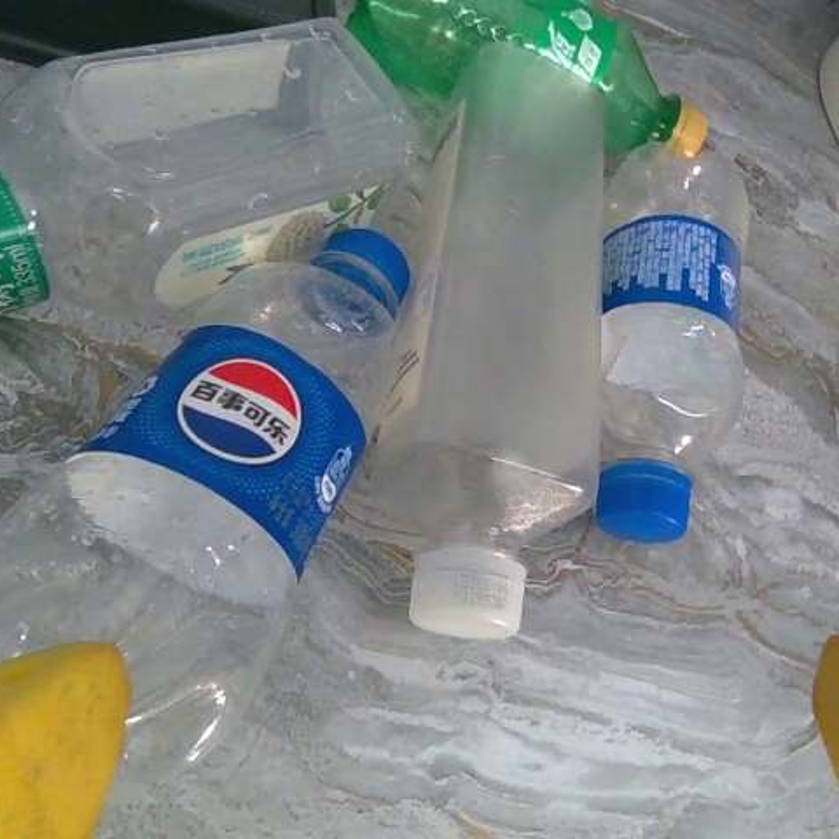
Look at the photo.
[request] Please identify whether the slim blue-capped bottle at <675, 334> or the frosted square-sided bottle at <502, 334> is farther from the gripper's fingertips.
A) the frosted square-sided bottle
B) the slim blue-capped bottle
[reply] B) the slim blue-capped bottle
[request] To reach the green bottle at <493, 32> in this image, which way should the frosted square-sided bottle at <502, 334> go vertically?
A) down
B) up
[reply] B) up
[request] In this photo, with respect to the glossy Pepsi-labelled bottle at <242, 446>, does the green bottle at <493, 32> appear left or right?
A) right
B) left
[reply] A) right
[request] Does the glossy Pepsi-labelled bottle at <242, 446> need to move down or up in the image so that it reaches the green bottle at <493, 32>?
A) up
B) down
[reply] A) up
